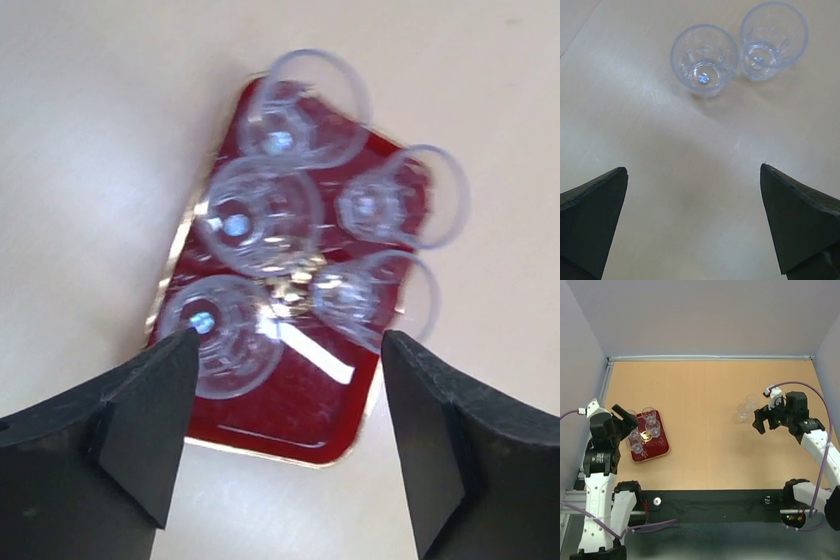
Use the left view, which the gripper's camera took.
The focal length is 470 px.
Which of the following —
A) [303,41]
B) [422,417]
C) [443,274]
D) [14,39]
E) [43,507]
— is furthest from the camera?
[443,274]

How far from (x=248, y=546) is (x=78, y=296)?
0.676 ft

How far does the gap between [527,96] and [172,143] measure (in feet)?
1.039

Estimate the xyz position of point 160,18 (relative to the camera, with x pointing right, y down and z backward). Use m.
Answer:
(-0.074, -0.163, -0.295)

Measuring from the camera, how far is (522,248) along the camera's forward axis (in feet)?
1.331

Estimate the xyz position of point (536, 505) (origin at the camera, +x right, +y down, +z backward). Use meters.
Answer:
(0.031, 0.027, -0.053)

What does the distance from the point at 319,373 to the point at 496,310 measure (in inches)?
6.98

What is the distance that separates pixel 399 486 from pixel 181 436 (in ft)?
0.960

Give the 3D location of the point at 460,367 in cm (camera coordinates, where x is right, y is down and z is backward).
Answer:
(15.3, 7.4, -38.4)

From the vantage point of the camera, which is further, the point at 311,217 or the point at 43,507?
the point at 311,217

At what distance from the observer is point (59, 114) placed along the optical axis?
27.6 cm

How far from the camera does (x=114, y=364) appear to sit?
0.290 metres

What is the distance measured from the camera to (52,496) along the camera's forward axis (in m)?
0.068

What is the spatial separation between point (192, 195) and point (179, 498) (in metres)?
0.197

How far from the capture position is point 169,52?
29.7 centimetres

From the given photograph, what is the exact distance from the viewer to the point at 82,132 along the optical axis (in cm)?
28.1

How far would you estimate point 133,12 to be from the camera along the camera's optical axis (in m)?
0.290

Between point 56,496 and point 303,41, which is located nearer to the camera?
point 56,496

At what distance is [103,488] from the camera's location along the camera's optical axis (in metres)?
0.084

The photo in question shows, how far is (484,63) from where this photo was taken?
1.264ft

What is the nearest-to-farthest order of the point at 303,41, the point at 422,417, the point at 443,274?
the point at 422,417 < the point at 303,41 < the point at 443,274

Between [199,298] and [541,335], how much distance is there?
32.0 cm

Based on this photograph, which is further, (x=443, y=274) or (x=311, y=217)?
(x=443, y=274)
